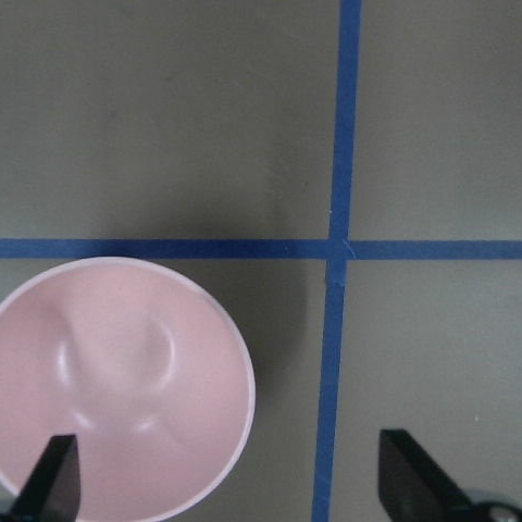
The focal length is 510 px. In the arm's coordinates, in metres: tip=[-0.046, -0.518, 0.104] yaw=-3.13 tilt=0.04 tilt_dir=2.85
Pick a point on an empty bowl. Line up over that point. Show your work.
Empty bowl: pixel (111, 381)
Going straight down, the gripper lands at: (209, 367)
Offset right in the picture ~ -0.050 m
Offset up in the picture ~ -0.013 m
Picture right, in the arm's axes = (cos(yaw), sin(yaw)) = (cos(-3.13), sin(-3.13)) = (-1.000, -0.012)
Picture up, in the arm's axes = (-sin(yaw), cos(yaw)) = (0.012, -1.000)
Move = offset right * picture right + offset up * picture up = -0.050 * (-1.000, -0.012) + (-0.013) * (0.012, -1.000) = (0.050, 0.014) m
Target = tip + move = (-0.046, -0.518) + (0.050, 0.014) = (0.004, -0.504) m
Distance to move = sqrt(0.050**2 + 0.014**2) = 0.052 m
Lined up before moving (within 0.02 m)? 0.052 >= 0.02, so no
